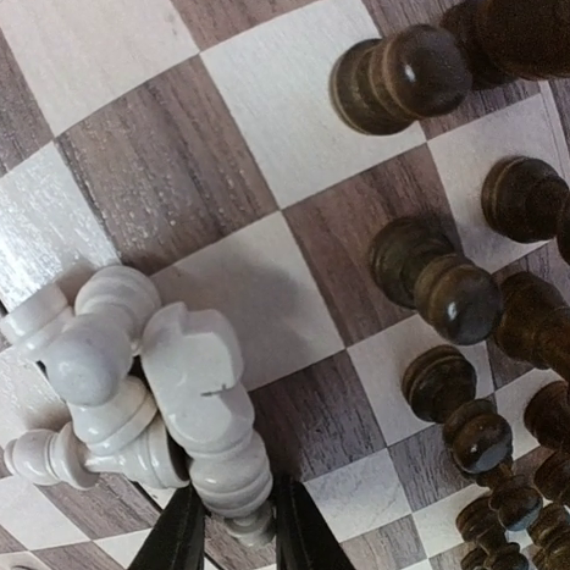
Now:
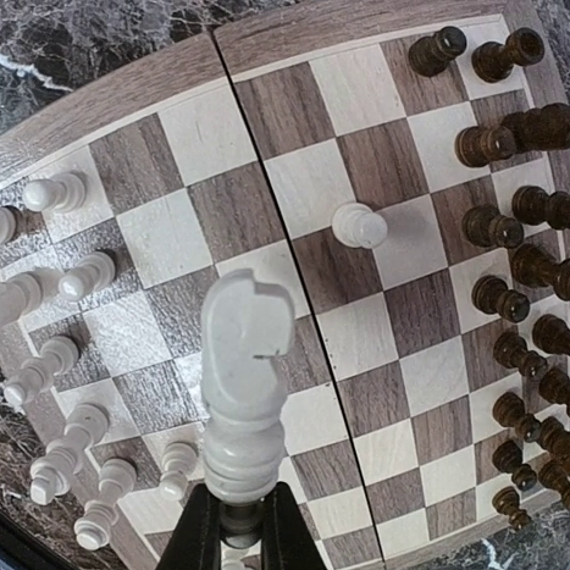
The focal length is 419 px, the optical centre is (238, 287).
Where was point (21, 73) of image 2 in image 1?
out of view
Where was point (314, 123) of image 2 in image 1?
[12, 123]
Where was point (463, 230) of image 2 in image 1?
[369, 273]
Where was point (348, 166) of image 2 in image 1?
[87, 192]
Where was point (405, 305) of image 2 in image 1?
[264, 422]
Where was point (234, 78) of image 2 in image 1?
out of view
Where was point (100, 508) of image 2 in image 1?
out of view
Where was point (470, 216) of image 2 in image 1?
[380, 248]
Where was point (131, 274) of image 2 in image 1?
out of view
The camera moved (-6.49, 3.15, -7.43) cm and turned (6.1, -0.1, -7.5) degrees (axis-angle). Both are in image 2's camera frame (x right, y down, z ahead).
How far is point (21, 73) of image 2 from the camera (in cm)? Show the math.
Match in image 1: out of view, so can't triangulate
Estimated depth ≈ 16.4 cm
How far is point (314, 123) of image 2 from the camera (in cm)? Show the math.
Match in image 1: (12, 123)
Lens distortion: too large to triangulate
Estimated depth ≈ 14.2 cm
